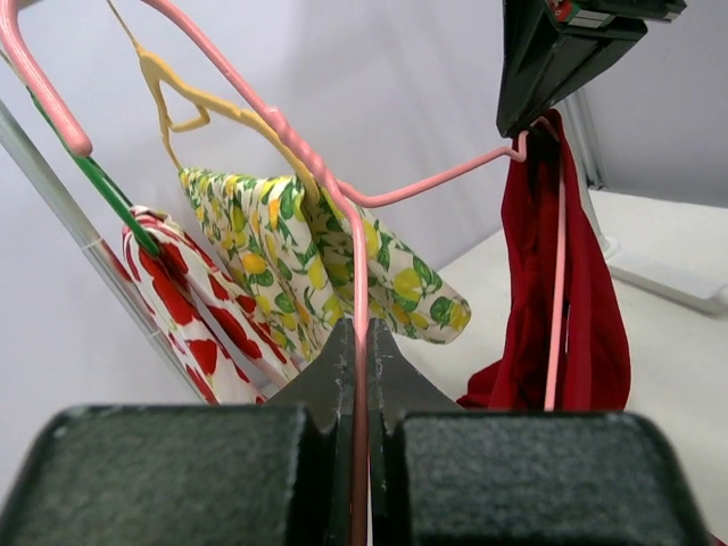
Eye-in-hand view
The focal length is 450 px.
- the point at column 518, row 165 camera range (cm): 28.8
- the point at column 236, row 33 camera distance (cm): 62.4
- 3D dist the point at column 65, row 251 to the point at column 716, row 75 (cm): 91.8
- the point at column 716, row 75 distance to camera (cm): 58.8
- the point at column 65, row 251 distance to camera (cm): 62.1
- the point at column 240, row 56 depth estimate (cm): 63.4
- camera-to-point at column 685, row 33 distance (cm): 59.3
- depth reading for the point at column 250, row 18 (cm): 62.6
